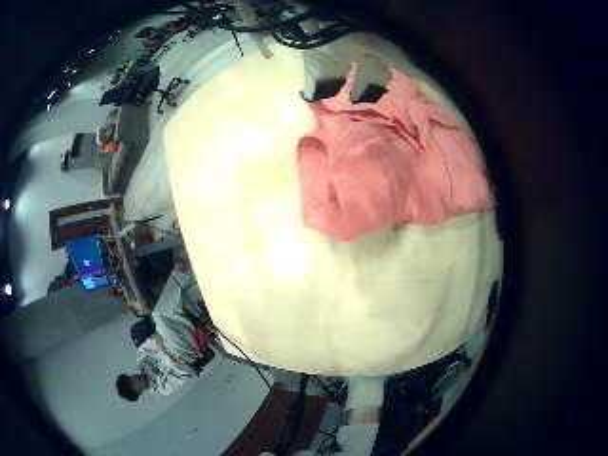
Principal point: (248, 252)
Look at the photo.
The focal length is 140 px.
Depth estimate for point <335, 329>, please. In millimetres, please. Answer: Approximately 209 mm.
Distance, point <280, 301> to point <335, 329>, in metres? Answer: Looks like 0.115 m.
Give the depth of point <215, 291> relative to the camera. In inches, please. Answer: Looks like 13.8 in.
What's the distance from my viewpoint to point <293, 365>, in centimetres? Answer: Maybe 28.2 cm.
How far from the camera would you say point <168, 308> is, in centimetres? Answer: Point <168, 308> sits about 85.6 cm away.
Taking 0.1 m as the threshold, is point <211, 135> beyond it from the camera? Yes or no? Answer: Yes.
